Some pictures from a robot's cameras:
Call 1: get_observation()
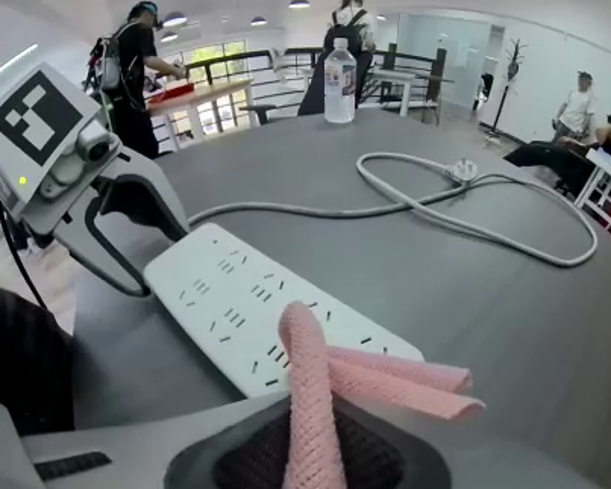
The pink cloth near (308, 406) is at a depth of 7.4 cm.
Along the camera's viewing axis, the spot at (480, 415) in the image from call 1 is 10.2 cm out.
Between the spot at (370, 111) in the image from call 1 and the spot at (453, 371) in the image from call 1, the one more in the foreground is the spot at (453, 371) in the image from call 1.
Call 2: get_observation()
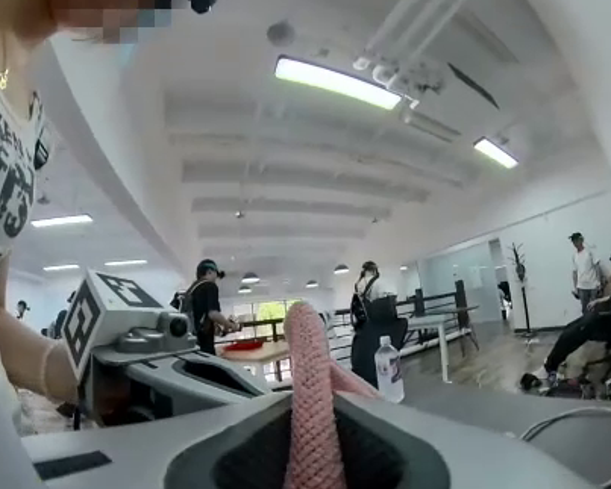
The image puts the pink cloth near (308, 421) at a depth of 6.9 cm.
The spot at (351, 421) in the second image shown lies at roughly 6.6 cm from the camera.
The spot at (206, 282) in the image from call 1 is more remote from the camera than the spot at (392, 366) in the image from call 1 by 5.7 cm.
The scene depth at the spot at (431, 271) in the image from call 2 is 526.8 cm.
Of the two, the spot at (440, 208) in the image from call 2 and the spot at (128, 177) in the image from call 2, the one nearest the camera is the spot at (128, 177) in the image from call 2.
